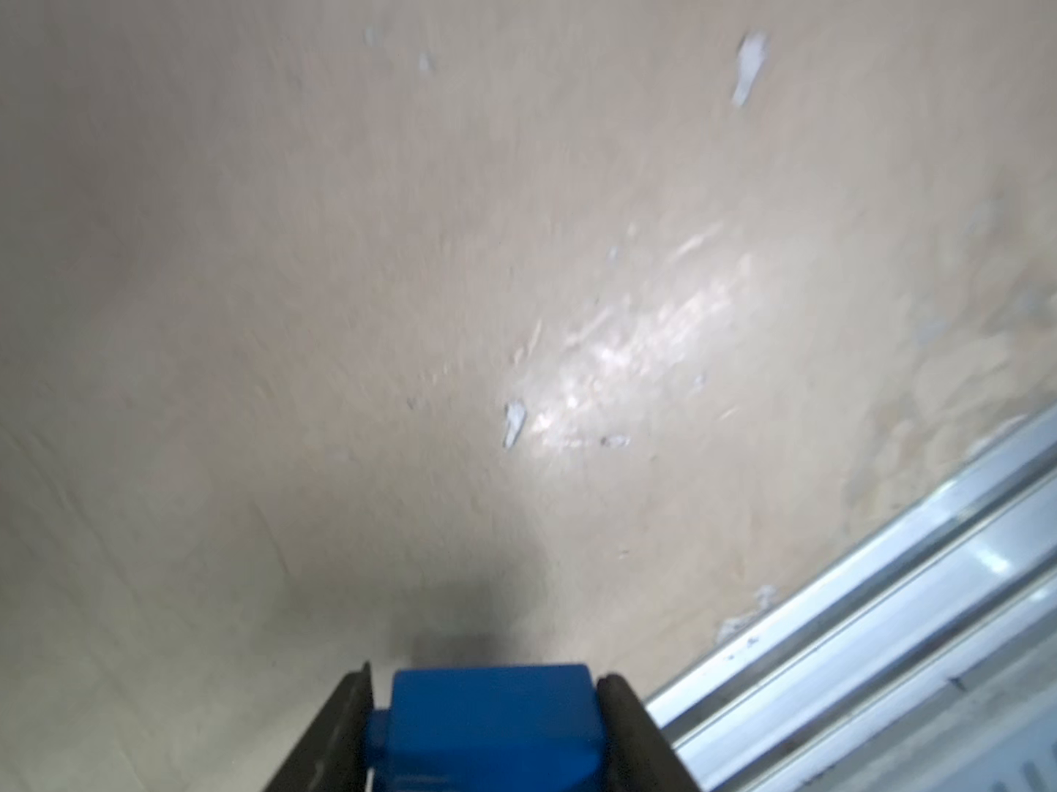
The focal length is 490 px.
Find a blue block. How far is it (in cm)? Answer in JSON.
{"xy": [485, 744], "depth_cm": 7.9}
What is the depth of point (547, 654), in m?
0.124
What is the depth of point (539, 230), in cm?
9.8
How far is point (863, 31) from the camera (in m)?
0.097
